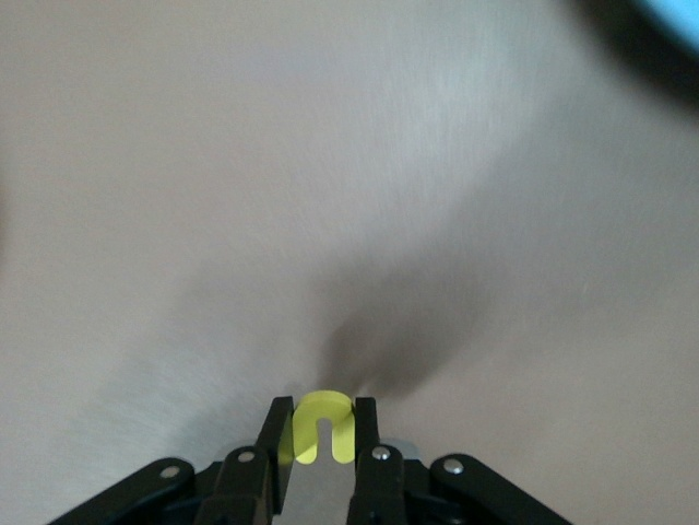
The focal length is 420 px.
- Depth to the spot at pixel column 384, row 318, please. Reply in plain English.
- The spot at pixel column 384, row 318 has a depth from the camera of 0.181m.
- Range to the spot at pixel column 44, row 23? Reply in plain English.
- The spot at pixel column 44, row 23 lies at roughly 0.180m from the camera.
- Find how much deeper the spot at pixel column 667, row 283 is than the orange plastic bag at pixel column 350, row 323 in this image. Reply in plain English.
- This photo doesn't show any orange plastic bag.
